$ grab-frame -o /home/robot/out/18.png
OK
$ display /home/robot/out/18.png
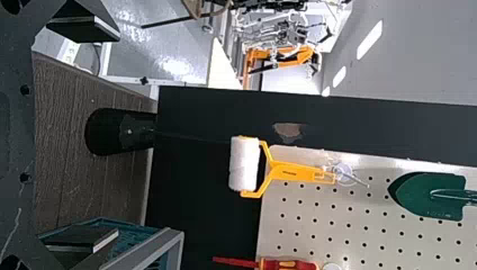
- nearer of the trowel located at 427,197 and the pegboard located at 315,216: the trowel
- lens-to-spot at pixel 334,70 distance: 466.9 cm
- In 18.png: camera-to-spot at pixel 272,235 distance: 44.7 cm
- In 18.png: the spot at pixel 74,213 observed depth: 35.9 cm
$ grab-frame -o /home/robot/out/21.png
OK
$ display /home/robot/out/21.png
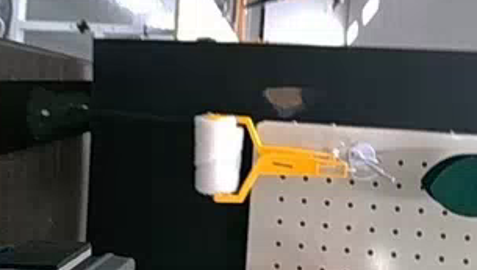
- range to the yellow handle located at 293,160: 35.4 cm
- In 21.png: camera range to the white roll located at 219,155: 34.8 cm
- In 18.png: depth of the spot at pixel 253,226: 49.7 cm
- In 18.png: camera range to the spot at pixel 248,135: 51.6 cm
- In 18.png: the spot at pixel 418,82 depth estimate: 247.2 cm
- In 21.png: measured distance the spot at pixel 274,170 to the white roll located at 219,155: 6.0 cm
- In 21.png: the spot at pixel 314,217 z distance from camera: 43.4 cm
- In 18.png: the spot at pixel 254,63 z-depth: 560.1 cm
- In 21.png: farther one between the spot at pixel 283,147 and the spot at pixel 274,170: the spot at pixel 283,147
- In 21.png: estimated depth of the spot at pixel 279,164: 35.8 cm
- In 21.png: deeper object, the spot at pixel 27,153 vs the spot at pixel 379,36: the spot at pixel 379,36
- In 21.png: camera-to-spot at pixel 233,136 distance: 35.8 cm
